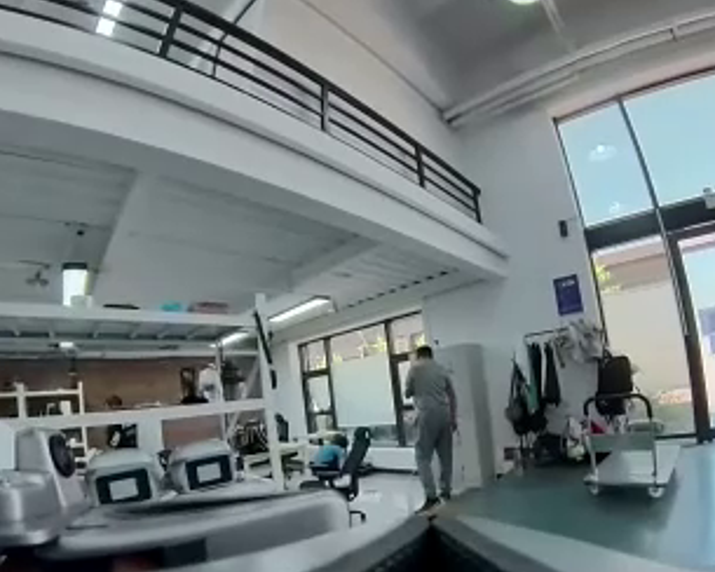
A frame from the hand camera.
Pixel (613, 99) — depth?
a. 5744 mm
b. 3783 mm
b
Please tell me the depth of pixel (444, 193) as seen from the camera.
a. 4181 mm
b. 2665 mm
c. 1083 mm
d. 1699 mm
a
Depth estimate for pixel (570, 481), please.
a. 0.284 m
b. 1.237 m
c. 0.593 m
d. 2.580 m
d
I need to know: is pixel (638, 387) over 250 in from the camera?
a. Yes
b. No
b
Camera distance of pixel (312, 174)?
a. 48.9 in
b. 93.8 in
b
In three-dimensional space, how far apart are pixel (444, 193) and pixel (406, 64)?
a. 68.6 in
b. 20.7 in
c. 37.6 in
a
